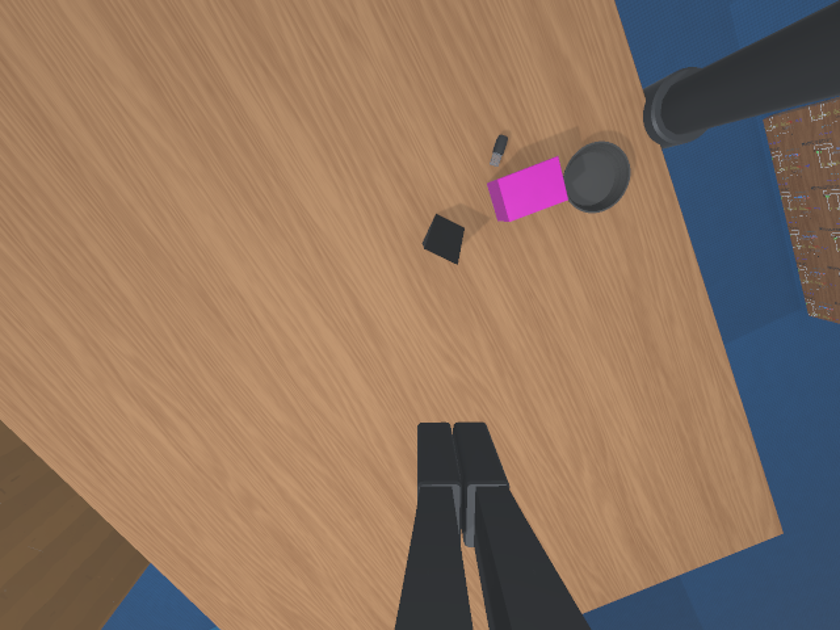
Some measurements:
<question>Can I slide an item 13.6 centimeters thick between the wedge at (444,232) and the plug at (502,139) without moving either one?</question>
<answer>no</answer>
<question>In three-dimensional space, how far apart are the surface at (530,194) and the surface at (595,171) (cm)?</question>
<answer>12.8</answer>
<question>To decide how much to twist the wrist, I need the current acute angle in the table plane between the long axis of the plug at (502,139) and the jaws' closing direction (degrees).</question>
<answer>73</answer>
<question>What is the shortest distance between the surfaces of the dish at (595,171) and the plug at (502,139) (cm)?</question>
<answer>8.5</answer>
